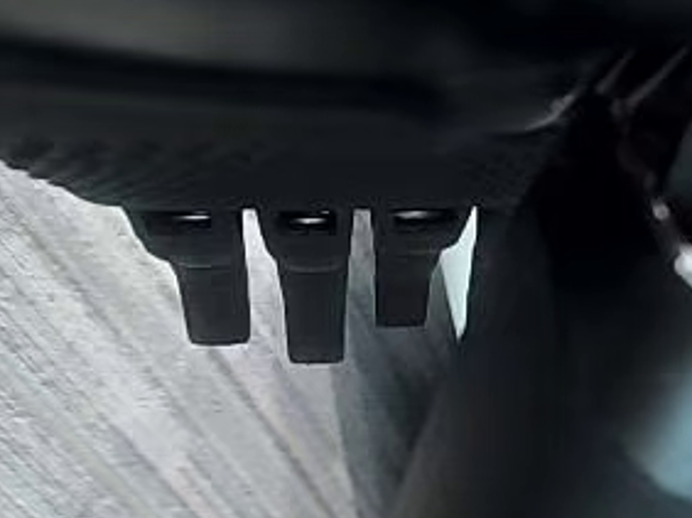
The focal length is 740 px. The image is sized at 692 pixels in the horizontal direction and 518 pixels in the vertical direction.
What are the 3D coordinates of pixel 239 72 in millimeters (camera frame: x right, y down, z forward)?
(-8, -14, 58)

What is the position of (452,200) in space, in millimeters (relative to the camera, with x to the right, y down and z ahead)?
(13, -7, 91)

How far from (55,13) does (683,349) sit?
5.0 centimetres

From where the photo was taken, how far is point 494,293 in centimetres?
6.6

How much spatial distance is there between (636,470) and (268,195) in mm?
54

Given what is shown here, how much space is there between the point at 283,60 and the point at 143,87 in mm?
11

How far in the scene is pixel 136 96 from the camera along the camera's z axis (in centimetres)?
6.1

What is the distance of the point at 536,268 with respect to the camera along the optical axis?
2.41 inches

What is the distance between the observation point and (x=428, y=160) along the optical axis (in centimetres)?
7.8

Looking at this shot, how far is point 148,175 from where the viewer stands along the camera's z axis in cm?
8.1

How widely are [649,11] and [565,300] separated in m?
0.02

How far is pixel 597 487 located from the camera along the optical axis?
5.3cm

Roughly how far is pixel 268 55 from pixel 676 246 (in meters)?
0.03

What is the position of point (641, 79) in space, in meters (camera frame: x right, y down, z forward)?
(0.027, -0.016, 0.066)

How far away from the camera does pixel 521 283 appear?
0.06m

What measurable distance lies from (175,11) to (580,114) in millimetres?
38

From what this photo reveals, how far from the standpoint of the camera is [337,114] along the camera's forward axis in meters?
0.06

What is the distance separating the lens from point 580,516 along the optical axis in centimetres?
5.5
